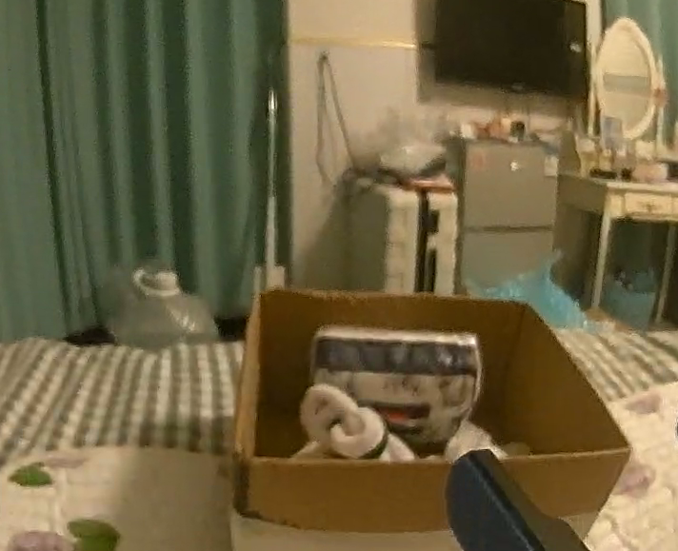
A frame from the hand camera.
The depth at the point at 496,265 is 2.02 m.
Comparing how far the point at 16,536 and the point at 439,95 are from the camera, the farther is the point at 439,95.
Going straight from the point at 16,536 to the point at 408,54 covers 2.18 m.
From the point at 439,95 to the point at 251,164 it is 0.79 m.
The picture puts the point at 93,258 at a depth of 2.14 m.
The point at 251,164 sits 2.22 m from the camera.
